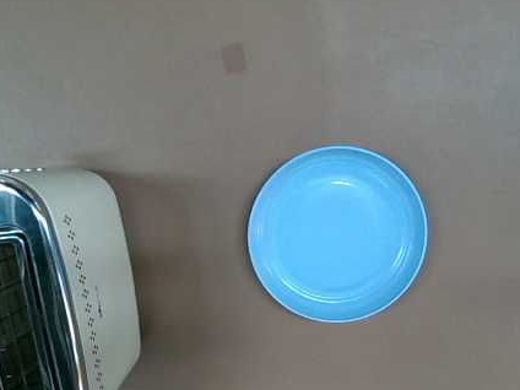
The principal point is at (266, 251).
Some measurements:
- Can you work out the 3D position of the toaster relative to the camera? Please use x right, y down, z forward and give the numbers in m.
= (-0.187, -0.009, 0.374)
